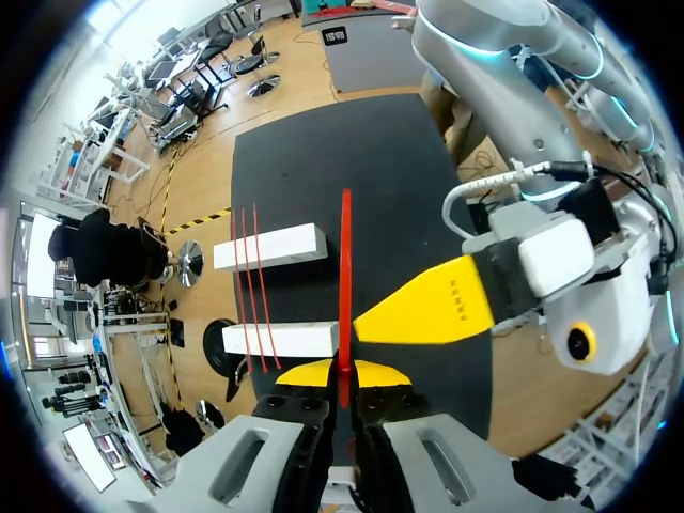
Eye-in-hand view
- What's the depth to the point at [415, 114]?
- 592 millimeters.
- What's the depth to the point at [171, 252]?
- 1597 millimeters.
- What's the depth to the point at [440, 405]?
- 493 millimeters.
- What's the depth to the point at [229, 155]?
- 1607 millimeters.
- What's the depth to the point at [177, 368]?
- 1476 millimeters.
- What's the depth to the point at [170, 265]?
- 1469 millimeters.
